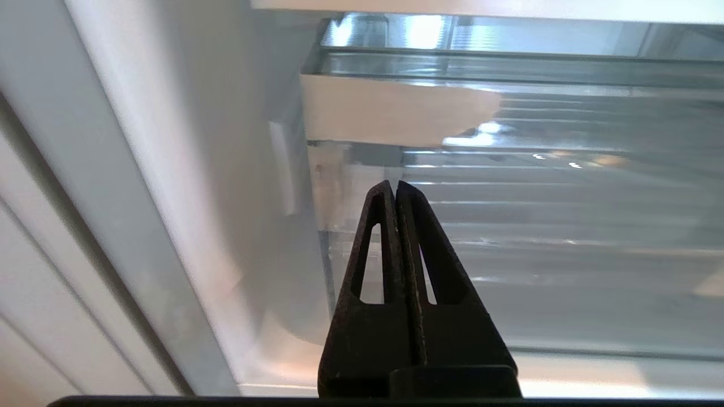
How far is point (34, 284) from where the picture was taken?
0.609 feet

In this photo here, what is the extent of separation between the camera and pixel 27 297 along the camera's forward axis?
0.193 metres

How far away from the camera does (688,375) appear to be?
172 mm

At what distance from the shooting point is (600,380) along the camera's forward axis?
0.169 m

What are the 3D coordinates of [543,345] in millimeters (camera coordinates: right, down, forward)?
(92, 72, 184)

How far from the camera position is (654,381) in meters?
0.167

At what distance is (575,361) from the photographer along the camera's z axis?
0.174m

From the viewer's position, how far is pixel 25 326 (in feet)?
0.690

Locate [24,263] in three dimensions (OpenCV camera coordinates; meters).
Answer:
(-0.162, 0.029, 0.175)

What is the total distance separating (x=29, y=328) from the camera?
8.31 inches

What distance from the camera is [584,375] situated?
0.170m

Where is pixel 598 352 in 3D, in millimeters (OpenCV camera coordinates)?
(113, 71, 173)
